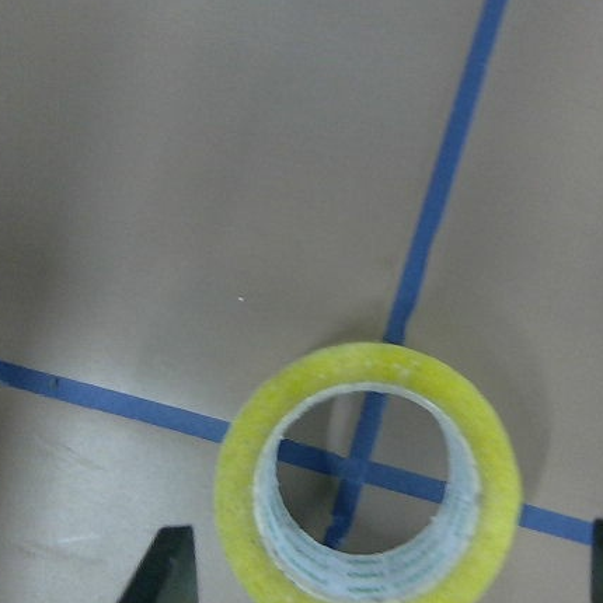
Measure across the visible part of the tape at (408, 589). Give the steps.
Real size ≈ 11.2 cm
Opposite edges: (215, 490), (520, 490)
Size in the image = 520 − 215 = 305 px
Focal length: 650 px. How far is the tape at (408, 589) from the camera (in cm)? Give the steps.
Distance = focal length × real size ÷ size in the image = 650 × 11.2 ÷ 305 = 23.9 cm
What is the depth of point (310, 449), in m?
0.280
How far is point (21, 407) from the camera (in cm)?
28.2
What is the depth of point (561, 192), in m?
0.283
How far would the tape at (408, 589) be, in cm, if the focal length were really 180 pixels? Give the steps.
Distance = focal length × real size ÷ size in the image = 180 × 11.2 ÷ 305 = 6.6 cm
